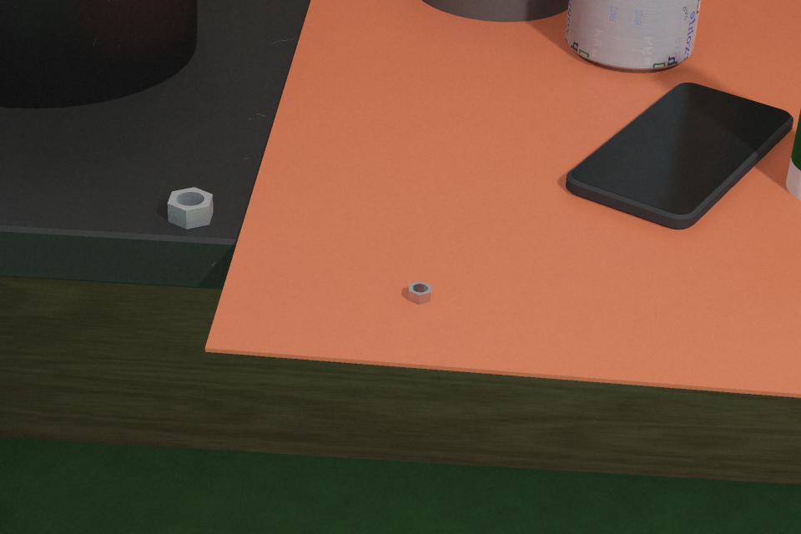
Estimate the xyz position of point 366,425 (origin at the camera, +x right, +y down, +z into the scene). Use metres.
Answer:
(-0.035, 0.167, 1.644)

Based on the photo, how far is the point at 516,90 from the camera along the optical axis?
0.86 m

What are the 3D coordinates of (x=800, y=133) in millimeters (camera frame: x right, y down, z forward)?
(194, -64, 758)

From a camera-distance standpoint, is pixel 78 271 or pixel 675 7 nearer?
pixel 78 271

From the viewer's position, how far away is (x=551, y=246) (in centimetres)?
72.1

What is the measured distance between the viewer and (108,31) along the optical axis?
0.81 metres

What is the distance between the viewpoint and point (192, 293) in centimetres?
156.3

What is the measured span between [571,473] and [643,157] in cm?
92.5

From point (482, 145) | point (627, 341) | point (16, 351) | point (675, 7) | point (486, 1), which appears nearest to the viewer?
point (627, 341)

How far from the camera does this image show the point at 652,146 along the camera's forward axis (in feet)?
2.60

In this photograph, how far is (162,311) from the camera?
1576 mm

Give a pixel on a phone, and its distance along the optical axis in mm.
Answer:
(680, 155), 785 mm

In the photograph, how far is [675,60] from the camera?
88.3cm

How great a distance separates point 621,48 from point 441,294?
0.834 ft

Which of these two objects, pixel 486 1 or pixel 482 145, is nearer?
pixel 482 145

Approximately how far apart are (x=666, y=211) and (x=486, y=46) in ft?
0.69

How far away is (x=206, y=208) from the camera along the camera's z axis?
72.2cm
